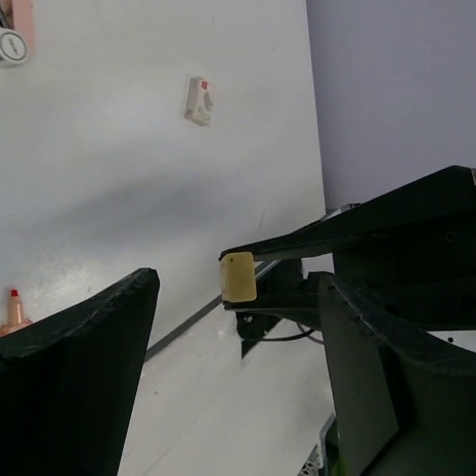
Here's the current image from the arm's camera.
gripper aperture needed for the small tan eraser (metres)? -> 0.016
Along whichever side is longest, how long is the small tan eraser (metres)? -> 0.023
